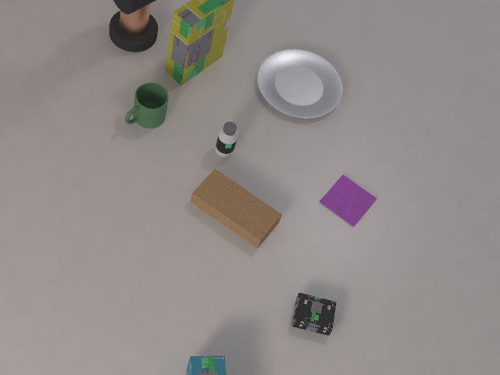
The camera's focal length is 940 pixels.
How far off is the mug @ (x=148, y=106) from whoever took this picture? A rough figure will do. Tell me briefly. Looks like 2.2 meters.
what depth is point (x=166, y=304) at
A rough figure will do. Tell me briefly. Depth: 2.0 meters.
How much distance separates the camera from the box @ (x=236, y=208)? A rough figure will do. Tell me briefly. 2.1 meters from the camera.
